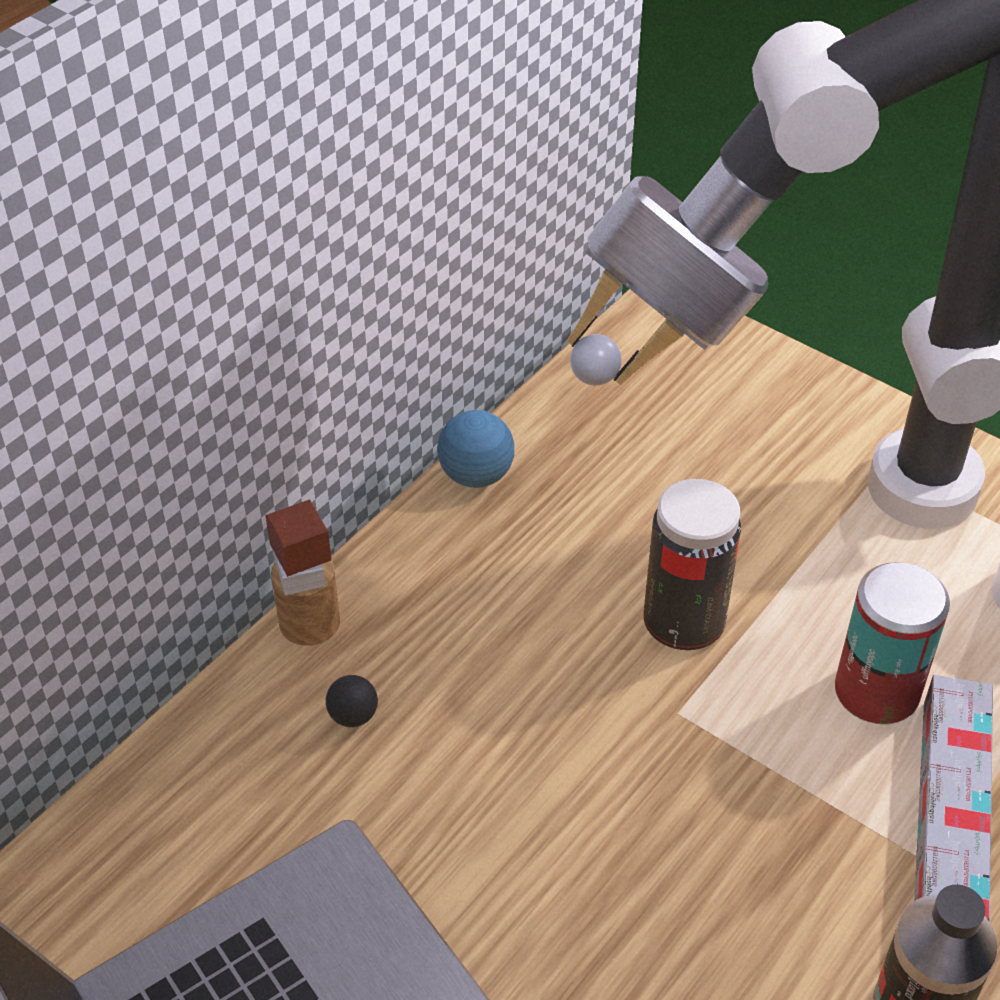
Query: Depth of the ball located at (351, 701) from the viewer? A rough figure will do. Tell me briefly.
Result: 1.2m from the camera.
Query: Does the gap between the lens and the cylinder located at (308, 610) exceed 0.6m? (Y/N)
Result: Y
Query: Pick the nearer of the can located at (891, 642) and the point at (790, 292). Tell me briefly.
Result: Going with the can located at (891, 642).
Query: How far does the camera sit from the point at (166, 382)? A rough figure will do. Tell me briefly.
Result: Maybe 1.2m.
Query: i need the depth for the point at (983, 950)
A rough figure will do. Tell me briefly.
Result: Roughly 1.0m from the viewpoint.
